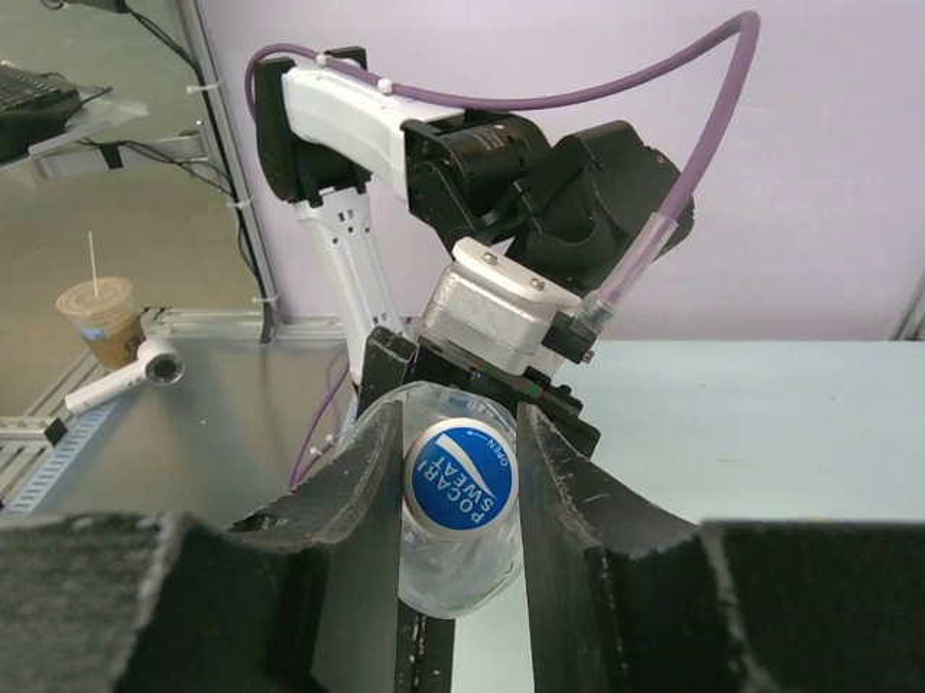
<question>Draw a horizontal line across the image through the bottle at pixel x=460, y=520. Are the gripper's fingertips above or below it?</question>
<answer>above</answer>
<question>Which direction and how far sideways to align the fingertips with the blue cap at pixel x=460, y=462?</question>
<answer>left by 1 millimeter</answer>
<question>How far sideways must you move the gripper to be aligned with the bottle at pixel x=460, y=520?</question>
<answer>left by 1 millimeter</answer>
